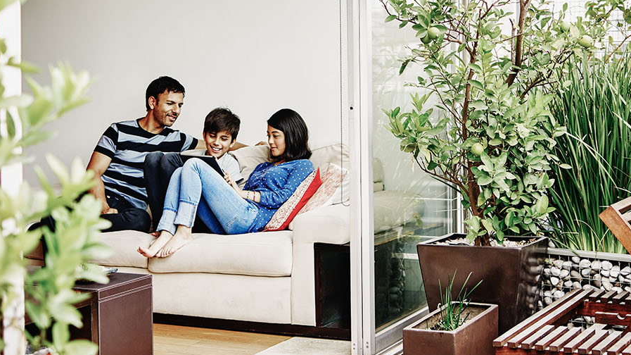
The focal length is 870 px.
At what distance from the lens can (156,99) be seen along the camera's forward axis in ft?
17.4

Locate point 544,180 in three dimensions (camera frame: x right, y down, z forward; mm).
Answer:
(990, 13, 3773)

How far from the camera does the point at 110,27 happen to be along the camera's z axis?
617 cm

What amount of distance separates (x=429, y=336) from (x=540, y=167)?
3.44ft

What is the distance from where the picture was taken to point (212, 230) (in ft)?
15.2

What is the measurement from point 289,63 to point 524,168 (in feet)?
6.88

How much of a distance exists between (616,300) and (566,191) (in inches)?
26.1

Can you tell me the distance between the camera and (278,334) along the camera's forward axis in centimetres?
423

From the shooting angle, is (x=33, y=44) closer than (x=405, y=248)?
No

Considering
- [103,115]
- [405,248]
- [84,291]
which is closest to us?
[84,291]

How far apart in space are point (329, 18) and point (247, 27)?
0.59m

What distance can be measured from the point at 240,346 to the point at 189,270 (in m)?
0.53

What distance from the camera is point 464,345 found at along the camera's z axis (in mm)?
3226

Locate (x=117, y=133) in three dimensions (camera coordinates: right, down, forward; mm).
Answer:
(-1196, -267, 5298)

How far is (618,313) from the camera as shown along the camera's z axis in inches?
135

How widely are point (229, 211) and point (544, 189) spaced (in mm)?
1610

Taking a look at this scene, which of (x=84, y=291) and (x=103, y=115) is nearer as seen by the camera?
(x=84, y=291)

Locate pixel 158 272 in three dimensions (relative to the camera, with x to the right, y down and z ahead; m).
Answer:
(-0.78, 0.47, 4.41)

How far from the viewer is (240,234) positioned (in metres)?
4.50

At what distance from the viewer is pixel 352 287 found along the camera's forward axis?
145 inches

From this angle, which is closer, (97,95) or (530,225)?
(530,225)

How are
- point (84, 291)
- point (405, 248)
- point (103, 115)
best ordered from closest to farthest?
point (84, 291)
point (405, 248)
point (103, 115)

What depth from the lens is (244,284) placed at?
423cm
